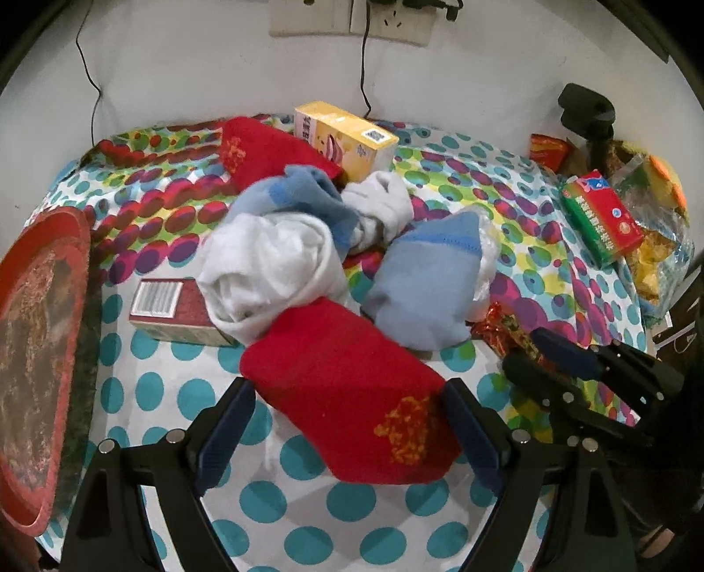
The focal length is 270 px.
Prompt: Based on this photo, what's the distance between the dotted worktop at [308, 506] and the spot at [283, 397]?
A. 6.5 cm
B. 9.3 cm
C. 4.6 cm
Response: A

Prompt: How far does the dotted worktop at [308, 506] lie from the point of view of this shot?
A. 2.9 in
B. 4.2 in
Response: B

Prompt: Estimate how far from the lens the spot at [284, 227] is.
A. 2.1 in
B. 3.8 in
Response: B

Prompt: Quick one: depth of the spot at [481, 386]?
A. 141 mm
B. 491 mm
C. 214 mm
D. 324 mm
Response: A

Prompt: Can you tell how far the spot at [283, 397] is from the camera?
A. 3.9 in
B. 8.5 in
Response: A

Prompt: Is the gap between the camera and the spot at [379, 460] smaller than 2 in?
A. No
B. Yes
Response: A

